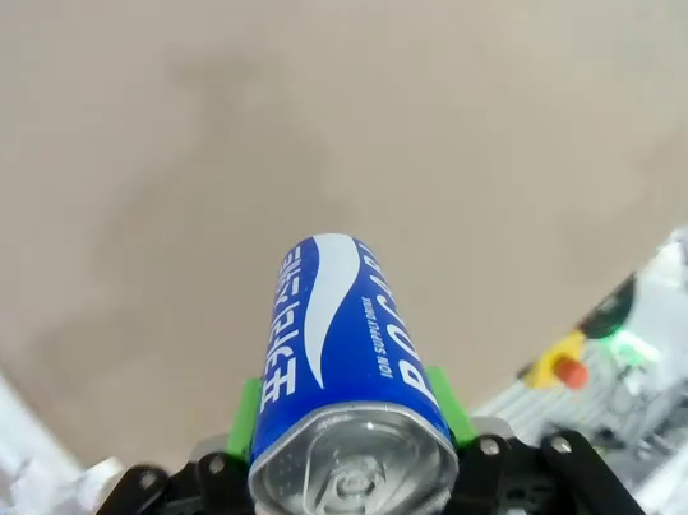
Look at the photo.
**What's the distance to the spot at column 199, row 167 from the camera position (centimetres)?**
I'd say 31.8 cm.

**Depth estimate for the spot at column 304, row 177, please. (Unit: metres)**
Around 0.342 m.

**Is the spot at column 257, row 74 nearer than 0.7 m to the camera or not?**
yes

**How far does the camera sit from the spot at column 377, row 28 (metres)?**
Maybe 0.332 m.

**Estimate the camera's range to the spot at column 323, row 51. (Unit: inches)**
12.8 in or so.

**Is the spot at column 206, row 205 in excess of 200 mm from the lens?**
yes

